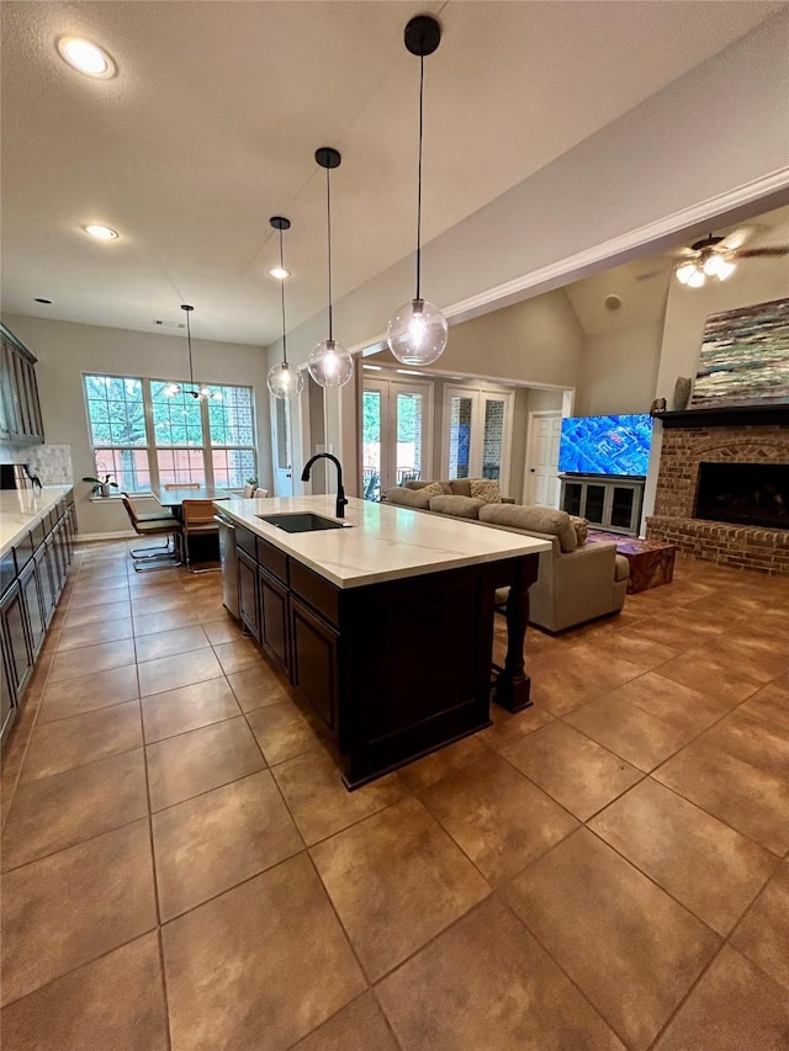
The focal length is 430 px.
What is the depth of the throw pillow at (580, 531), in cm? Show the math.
Edge pixels: (571, 515), (580, 547)
Real span: about 24.0 cm
Span in the image = sqrt((580 - 571)^2 + (547 - 515)^2) = 33 px
Depth = focal length * real span / span in the image = 430 * 24.0 / 33 = 312.7 cm
